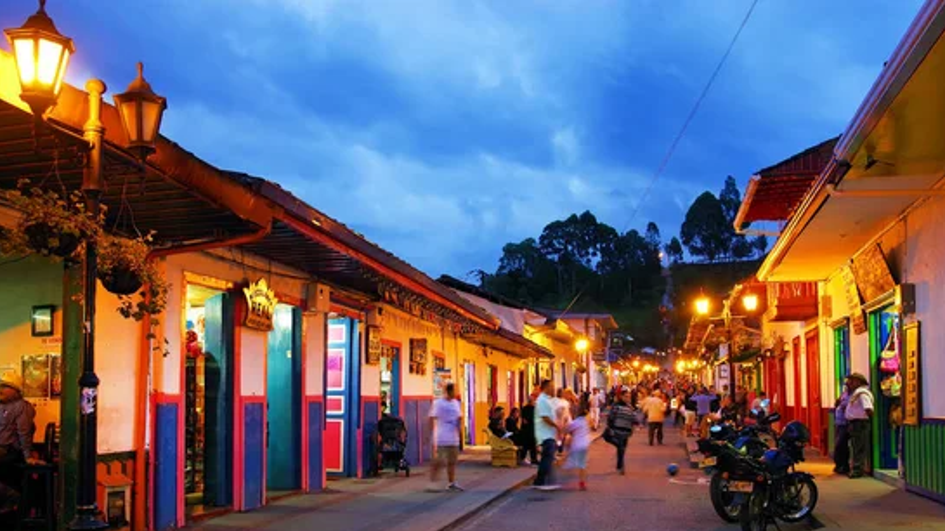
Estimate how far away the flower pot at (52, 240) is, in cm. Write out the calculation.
Opposite edges: (24, 230), (77, 249)
Actual size ≈ 38.7 cm
Size in pixels = √((77 − 24)² + (249 − 230)²) = 56 px
Focal length ≈ 850 px
Distance from the camera = focal length × actual size / size in pixels = 850 × 38.7 / 56 = 587.4 cm
